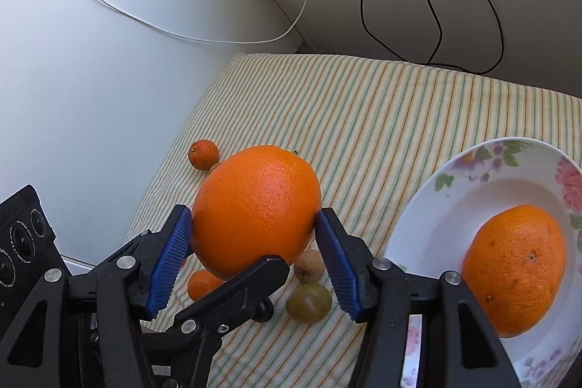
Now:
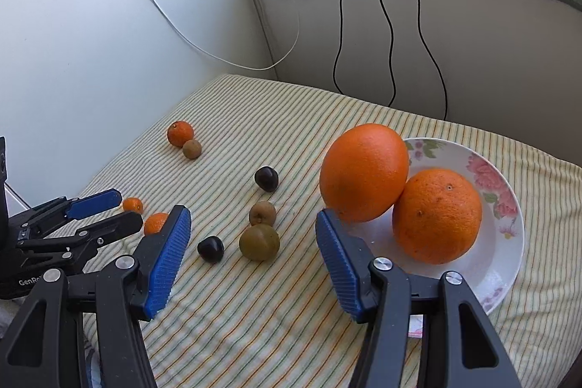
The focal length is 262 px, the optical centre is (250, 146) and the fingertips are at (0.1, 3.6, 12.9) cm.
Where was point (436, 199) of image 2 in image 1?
[512, 281]
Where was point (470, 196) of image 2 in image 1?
[553, 266]
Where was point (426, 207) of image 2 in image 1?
[497, 292]
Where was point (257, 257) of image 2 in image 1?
[306, 320]
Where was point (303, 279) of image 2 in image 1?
[357, 341]
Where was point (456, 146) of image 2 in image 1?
[543, 146]
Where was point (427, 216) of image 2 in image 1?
[496, 303]
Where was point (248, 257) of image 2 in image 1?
[296, 319]
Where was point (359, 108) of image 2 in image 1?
[391, 77]
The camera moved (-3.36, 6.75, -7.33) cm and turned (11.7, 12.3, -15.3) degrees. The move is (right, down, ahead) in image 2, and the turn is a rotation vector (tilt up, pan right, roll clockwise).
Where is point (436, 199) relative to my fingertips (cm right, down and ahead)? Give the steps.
Same point in image 1: (512, 281)
Lens distortion: too large to triangulate
Depth by eye ≈ 13.3 cm
Right of the camera ≈ 11.9 cm
Down from the camera ≈ 3.4 cm
Offset = (right, down, depth) - fingertips = (11.9, 3.4, 13.3) - (0.1, 3.6, 12.9) = (11.8, -0.2, 0.4) cm
Between the fingers? no
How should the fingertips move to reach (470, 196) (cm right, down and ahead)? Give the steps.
Same point in image 1: (553, 266)
Lens distortion: too large to triangulate
Depth by eye ≈ 12.5 cm
Right of the camera ≈ 14.6 cm
Down from the camera ≈ 3.3 cm
Offset = (right, down, depth) - fingertips = (14.6, 3.3, 12.5) - (0.1, 3.6, 12.9) = (14.5, -0.3, -0.4) cm
Between the fingers? no
